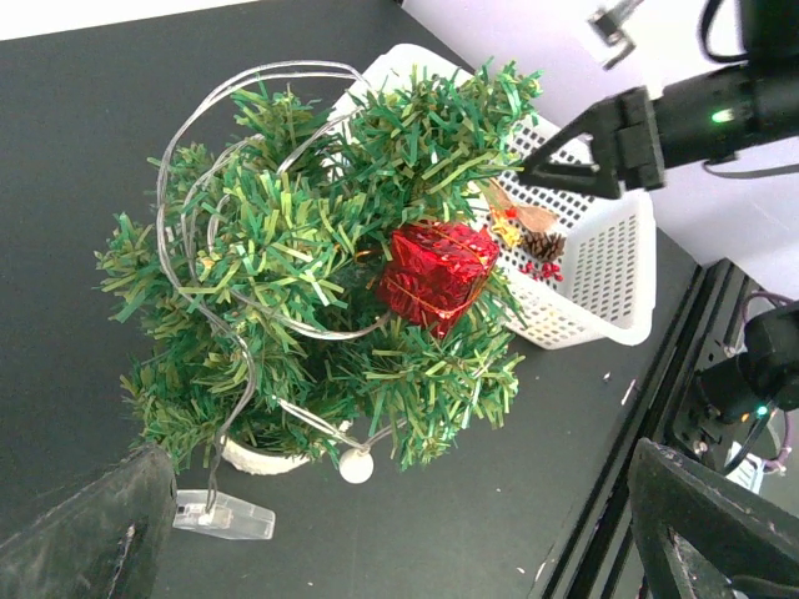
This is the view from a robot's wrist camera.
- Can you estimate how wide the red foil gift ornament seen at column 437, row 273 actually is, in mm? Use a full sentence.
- The red foil gift ornament seen at column 437, row 273 measures 37 mm across.
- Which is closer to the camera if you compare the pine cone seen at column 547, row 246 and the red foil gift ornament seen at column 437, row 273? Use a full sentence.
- Between the pine cone seen at column 547, row 246 and the red foil gift ornament seen at column 437, row 273, the one closer to the camera is the red foil gift ornament.
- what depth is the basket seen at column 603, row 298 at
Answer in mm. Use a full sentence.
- The camera is separated from the basket seen at column 603, row 298 by 513 mm.
